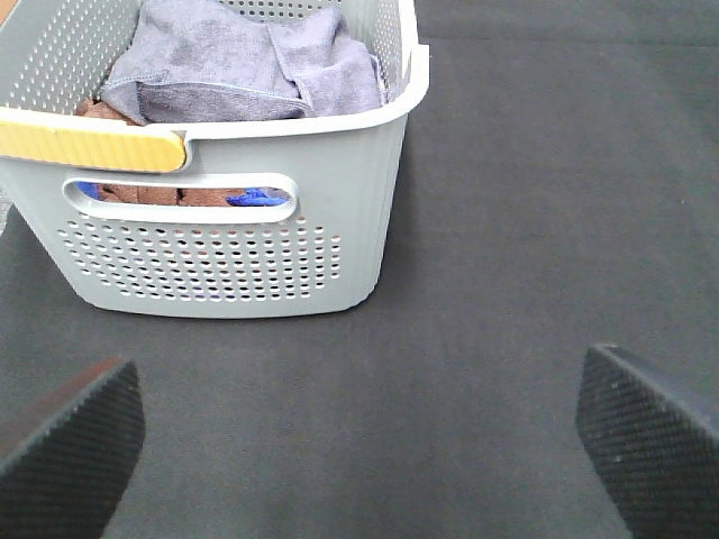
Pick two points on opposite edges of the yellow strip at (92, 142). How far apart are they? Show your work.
True size ≈ 2.5 cm
Edges: (89, 168), (95, 118)
Size in the image = √((95 − 89)² + (168 − 118)²) = 50 px
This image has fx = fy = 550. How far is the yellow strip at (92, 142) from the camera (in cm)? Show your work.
Depth = focal length × true size / size in the image = 550 × 2.5 / 50 = 27.5 cm
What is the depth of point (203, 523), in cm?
32.8
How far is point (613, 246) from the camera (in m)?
0.472
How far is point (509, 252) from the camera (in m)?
0.465
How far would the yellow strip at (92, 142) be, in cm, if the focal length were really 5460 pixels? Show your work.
Depth = focal length × true size / size in the image = 5460 × 2.5 / 50 = 273.0 cm
